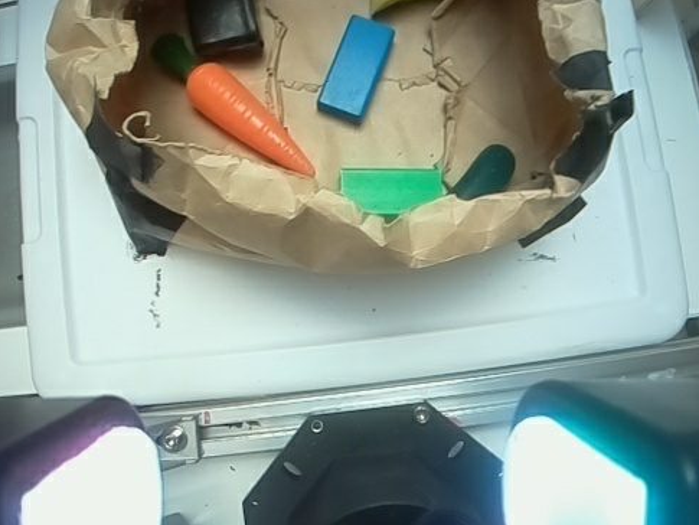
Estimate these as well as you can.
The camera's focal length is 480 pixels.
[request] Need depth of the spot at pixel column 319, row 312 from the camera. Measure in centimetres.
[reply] Approx. 28.5 centimetres.
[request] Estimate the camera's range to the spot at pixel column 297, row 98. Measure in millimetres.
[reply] Approx. 297 millimetres.
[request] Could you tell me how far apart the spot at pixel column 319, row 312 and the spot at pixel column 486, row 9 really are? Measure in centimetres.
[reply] Approx. 22.2 centimetres.
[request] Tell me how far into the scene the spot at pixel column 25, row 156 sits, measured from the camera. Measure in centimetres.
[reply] Approx. 28.6 centimetres.
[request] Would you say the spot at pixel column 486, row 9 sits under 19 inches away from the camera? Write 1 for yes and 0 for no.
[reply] 1
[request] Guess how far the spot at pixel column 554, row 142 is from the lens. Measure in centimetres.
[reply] Approx. 27.8 centimetres.
